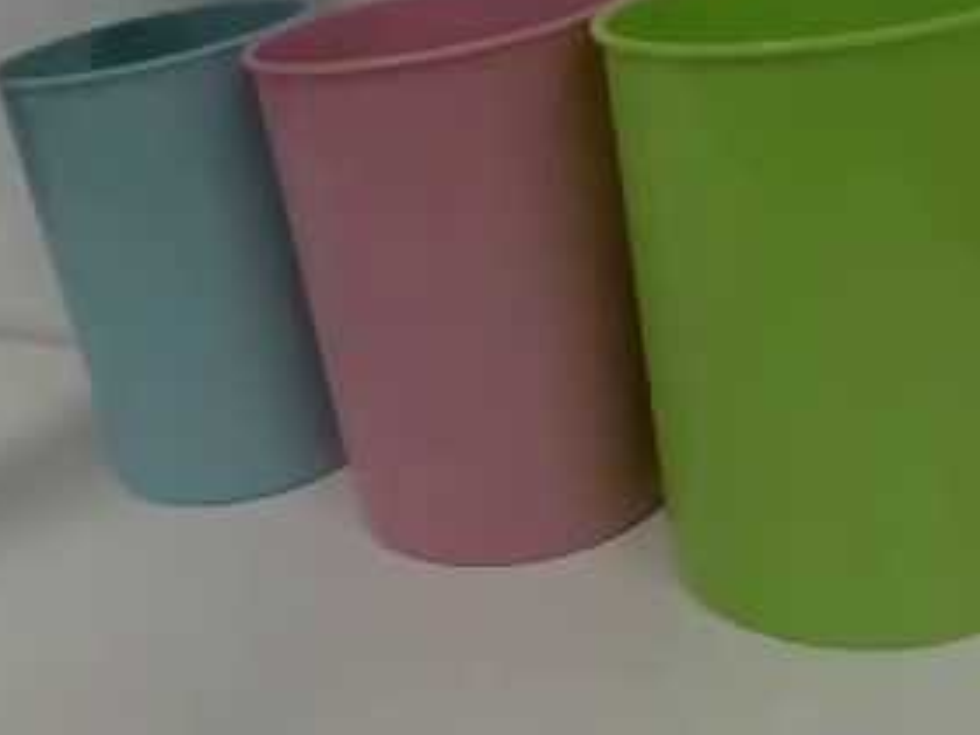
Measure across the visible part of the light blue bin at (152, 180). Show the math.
Real size ≈ 24.0 cm
Edges: (144, 20), (192, 500)
Apparent size = sqrt((192 - 144)^2 + (500 - 20)^2) = 482 px
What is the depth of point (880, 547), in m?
0.45
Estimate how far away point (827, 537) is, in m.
0.45
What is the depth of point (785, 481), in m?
0.45
